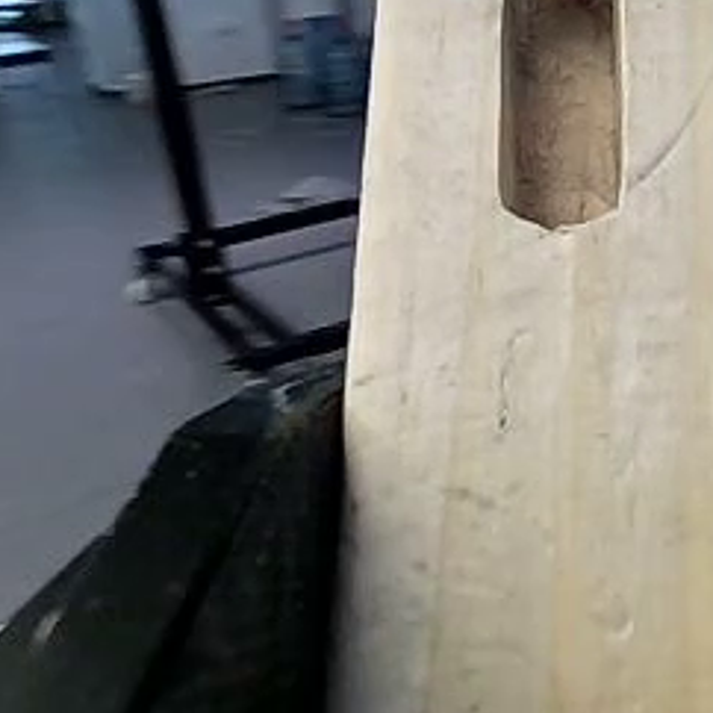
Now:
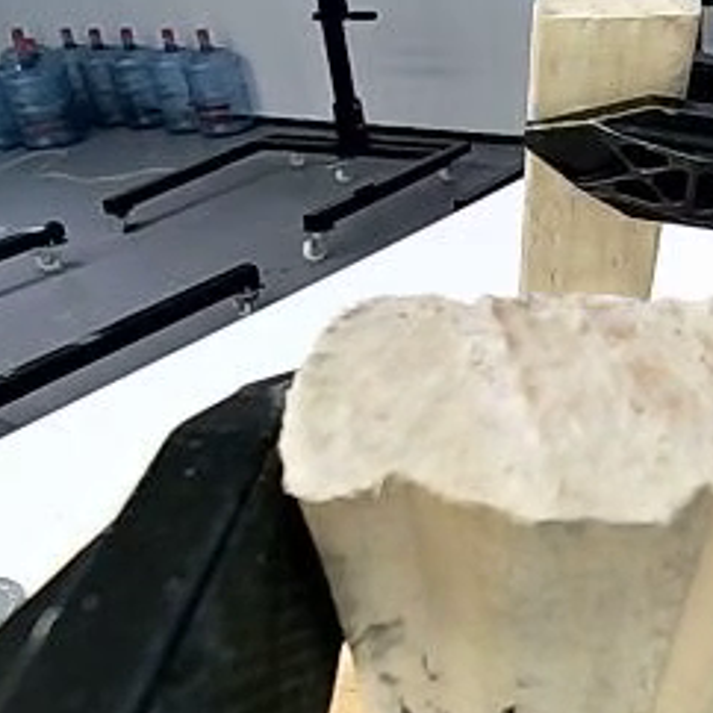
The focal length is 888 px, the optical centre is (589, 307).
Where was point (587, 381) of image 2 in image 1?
moved
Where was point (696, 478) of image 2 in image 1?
moved
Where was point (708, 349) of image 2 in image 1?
moved
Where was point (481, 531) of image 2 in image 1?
moved
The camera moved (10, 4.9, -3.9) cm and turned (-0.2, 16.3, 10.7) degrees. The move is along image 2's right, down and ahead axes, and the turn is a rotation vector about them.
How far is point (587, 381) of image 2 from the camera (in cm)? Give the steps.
Same point in image 1: it moved, so can't triangulate
Depth ~ 6.9 cm
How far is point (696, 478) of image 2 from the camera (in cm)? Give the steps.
Same point in image 1: it moved, so can't triangulate
Depth ~ 6.3 cm
